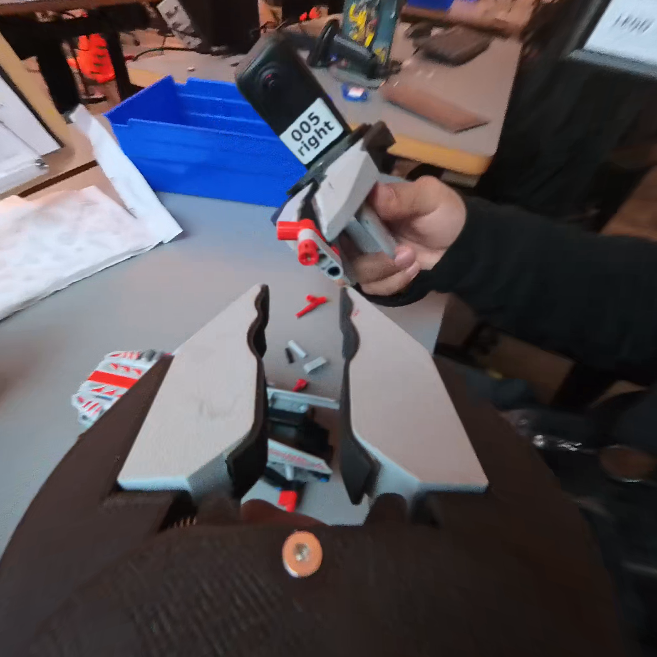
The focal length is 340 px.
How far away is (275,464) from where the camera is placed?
0.774 feet

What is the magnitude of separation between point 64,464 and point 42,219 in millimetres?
448

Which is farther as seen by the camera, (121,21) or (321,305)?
(121,21)

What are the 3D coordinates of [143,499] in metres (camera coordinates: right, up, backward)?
(-0.034, -0.031, -0.059)

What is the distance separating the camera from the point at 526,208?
1022 mm

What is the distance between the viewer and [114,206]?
1.395ft

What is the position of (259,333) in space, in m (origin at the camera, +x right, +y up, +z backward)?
(-0.023, -0.001, -0.106)

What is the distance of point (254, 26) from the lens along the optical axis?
0.83 metres

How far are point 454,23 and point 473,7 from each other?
57.6 cm

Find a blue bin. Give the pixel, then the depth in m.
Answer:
(200, 137), 0.408 m

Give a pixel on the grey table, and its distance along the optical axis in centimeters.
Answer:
(174, 301), 35.1 centimeters

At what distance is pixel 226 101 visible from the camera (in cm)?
55.8

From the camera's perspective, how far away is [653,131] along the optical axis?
36.53 inches

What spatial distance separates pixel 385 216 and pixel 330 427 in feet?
0.58

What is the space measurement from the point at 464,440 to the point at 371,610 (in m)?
0.04

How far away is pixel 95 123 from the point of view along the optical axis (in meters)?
0.43

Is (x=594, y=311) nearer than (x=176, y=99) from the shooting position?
Yes

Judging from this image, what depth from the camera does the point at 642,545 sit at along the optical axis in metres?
0.23
